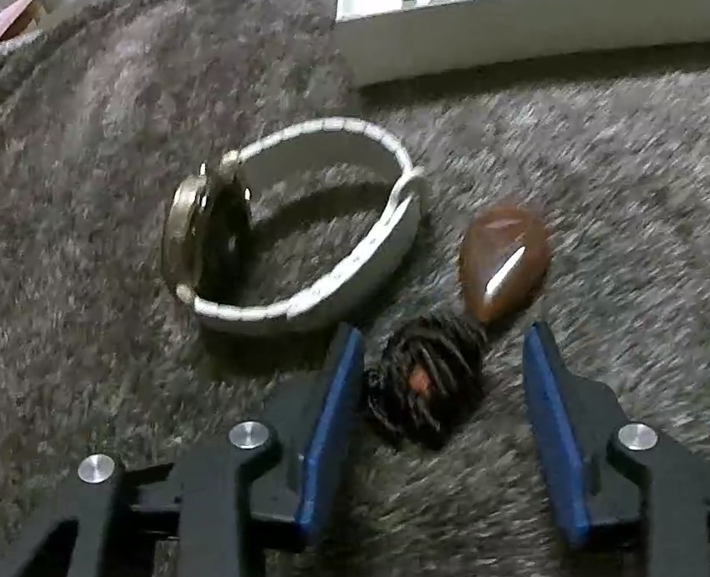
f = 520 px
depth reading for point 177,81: 24.4 centimetres
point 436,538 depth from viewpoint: 10.9 centimetres
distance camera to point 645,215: 13.6 centimetres
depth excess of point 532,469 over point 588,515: 4.7 centimetres
